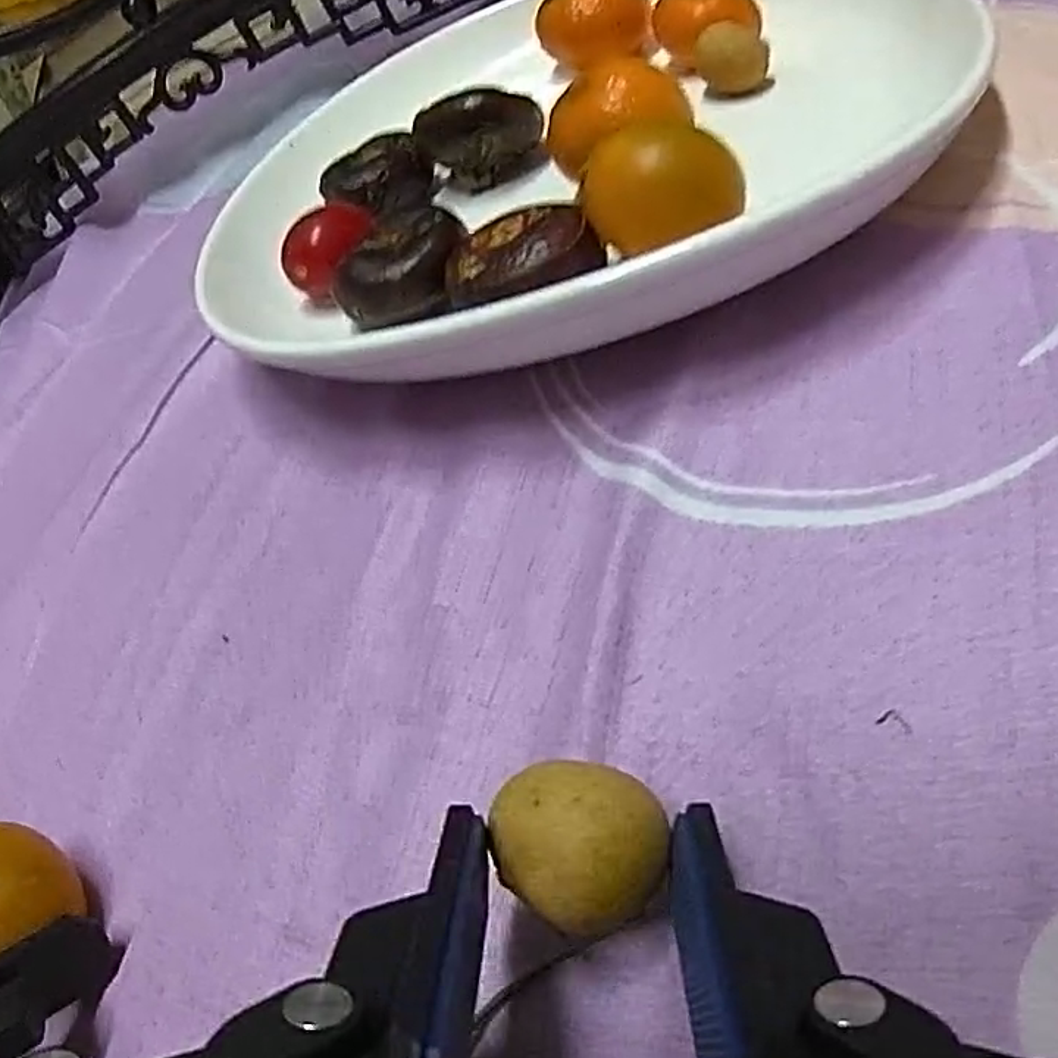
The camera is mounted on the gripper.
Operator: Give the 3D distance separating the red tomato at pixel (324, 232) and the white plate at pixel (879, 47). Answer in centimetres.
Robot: 18.4 cm
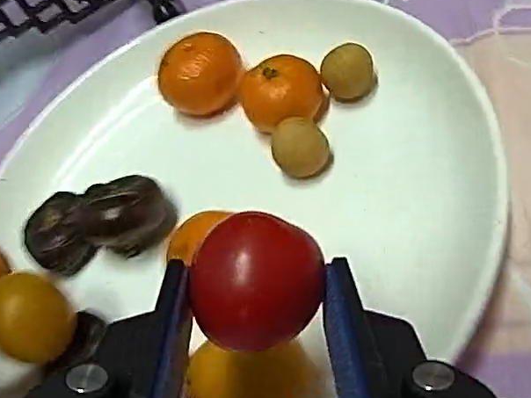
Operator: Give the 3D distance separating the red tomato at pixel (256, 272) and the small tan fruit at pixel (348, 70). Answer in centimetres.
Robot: 14.4 cm
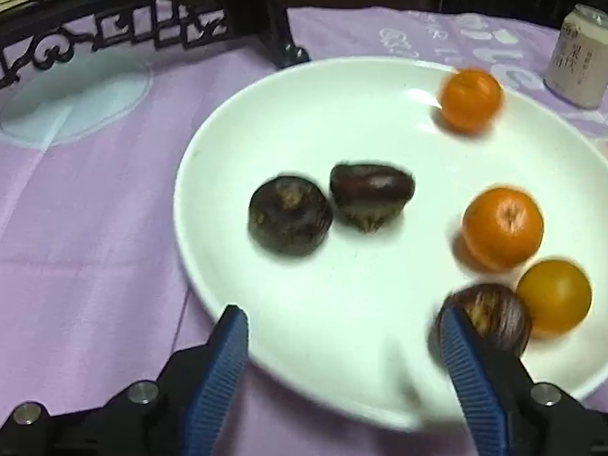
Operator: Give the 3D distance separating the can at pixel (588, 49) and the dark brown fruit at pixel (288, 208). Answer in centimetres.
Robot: 31.5 cm
